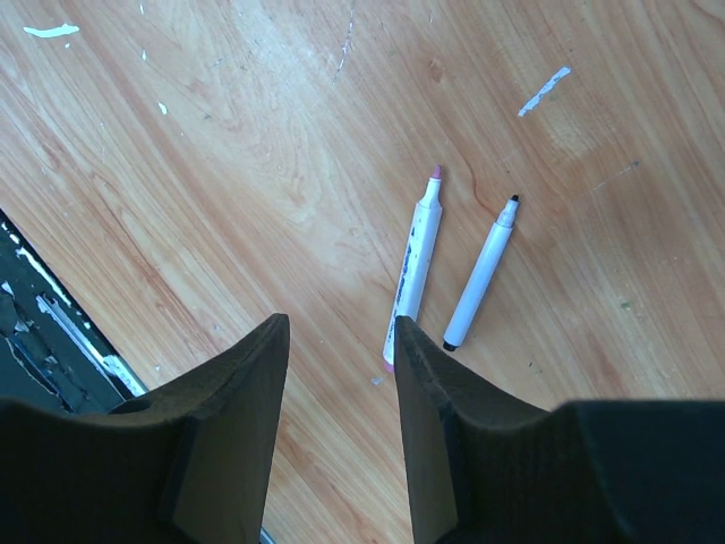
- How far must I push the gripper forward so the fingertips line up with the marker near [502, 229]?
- 6.5 centimeters
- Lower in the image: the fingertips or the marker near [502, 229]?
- The fingertips
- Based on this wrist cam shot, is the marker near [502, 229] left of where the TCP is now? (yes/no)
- No
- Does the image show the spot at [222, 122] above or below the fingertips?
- Above
